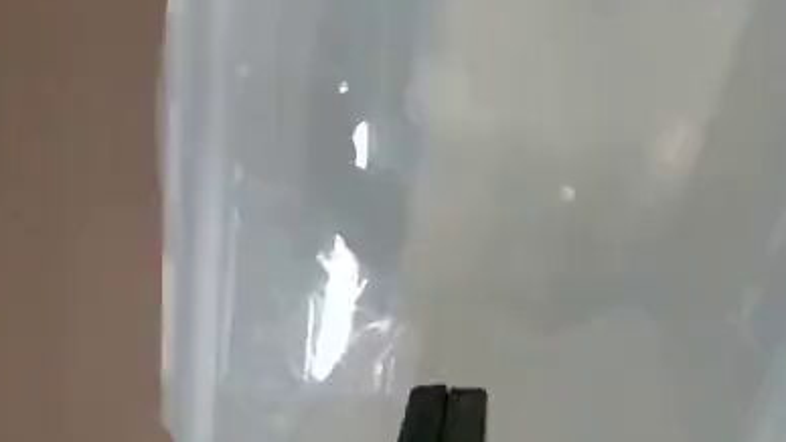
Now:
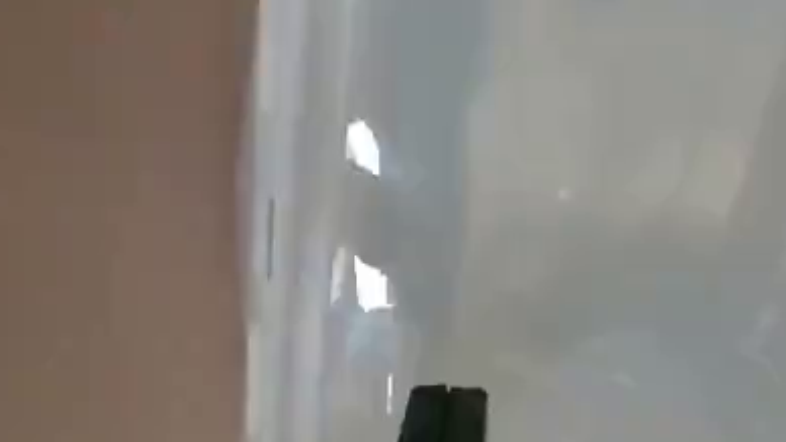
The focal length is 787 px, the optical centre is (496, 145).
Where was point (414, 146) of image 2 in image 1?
[362, 87]
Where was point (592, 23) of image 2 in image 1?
out of view
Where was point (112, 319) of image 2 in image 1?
[57, 265]
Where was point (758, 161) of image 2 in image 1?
[720, 112]
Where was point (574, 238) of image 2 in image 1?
[528, 188]
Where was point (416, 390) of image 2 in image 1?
on the gripper
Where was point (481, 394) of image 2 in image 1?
on the gripper
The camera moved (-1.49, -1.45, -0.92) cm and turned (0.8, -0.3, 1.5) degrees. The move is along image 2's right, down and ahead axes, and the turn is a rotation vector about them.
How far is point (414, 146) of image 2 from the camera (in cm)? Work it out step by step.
Same point in image 1: (362, 87)
Lens distortion: small
Corrected for the turn = (362, 87) rotated by (-0.8, 0.3, -1.5) degrees = (365, 102)
Parallax in x = 365 - 414 = -49 px
Pixels from centre = 365 - 496 = -131 px
Depth = (focal length * move right - pixels from centre * move ahead) / parallax = (787 * (-1.49) - (-131) * (-0.92)) / (-49) = (-1172.63 - 120.52) / (-49) = -1293.15 / (-49) = 26.4 cm
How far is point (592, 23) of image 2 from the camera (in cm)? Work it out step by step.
Same point in image 1: out of view, so can't triangulate
Estimated depth: about 25.0 cm
